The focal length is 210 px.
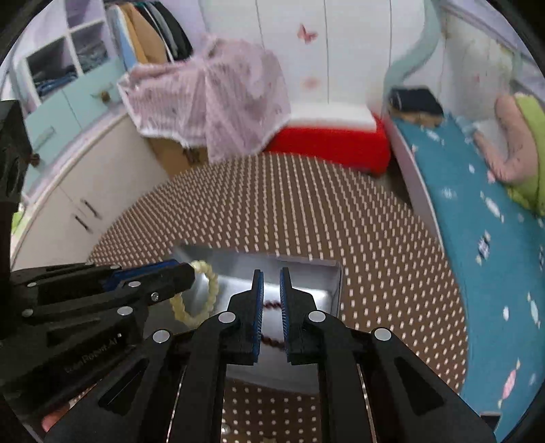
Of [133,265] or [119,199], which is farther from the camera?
[119,199]

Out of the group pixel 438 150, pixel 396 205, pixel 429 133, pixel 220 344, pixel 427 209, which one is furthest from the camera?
pixel 429 133

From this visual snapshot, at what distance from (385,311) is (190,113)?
80.2 centimetres

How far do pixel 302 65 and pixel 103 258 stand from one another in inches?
54.97

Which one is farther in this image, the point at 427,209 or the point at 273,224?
the point at 427,209

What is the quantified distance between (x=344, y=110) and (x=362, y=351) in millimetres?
1371

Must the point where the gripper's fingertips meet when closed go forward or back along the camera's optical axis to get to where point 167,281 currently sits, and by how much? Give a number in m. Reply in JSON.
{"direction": "back", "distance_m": 0.021}

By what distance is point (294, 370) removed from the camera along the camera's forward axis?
0.154 meters

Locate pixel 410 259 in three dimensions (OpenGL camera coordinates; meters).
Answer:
(0.162, -0.037, -0.200)

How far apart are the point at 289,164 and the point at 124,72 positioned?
104.0cm

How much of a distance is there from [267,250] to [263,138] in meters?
0.904

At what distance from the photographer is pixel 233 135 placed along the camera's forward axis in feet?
2.389

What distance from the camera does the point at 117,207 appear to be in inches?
29.42

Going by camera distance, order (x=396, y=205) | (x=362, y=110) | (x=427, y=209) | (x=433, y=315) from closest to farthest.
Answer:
(x=433, y=315), (x=396, y=205), (x=427, y=209), (x=362, y=110)

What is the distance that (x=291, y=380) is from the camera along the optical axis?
0.486 feet

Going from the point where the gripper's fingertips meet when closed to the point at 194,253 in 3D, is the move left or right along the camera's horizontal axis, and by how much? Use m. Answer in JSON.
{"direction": "left", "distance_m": 0.067}

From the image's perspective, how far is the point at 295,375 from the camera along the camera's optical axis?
15.1cm

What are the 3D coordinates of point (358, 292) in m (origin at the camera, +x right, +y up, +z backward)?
(0.090, -0.066, -0.192)

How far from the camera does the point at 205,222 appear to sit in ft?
0.915

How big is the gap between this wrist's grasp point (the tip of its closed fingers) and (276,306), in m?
0.076

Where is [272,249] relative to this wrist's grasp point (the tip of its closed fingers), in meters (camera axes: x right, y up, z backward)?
(0.003, 0.011, -0.109)

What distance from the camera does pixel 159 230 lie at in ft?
0.937

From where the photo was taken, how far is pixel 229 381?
15.7cm

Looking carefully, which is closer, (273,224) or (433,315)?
(433,315)

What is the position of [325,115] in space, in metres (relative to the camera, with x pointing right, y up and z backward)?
(0.329, 0.657, -1.086)

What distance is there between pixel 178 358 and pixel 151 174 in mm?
1081

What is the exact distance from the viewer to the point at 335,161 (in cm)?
118.5
